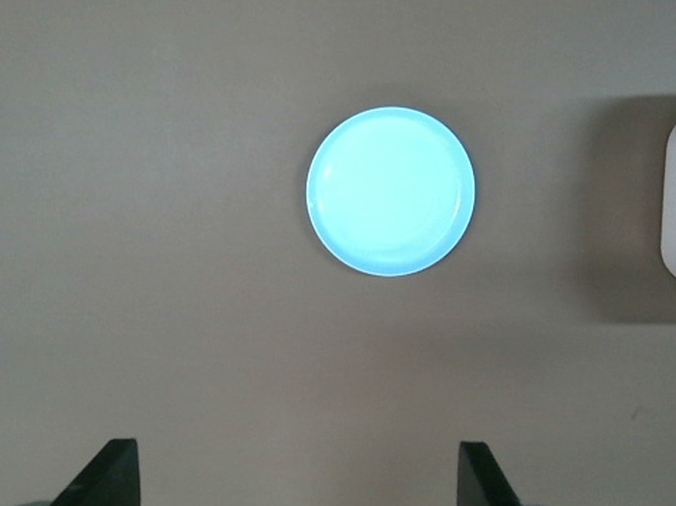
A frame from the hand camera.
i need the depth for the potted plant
not in frame
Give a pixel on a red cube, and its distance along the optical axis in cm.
no red cube visible
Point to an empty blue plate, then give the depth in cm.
(389, 192), 62 centimeters
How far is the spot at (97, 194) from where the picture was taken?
63 centimeters
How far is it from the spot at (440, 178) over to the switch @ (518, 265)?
switch not found
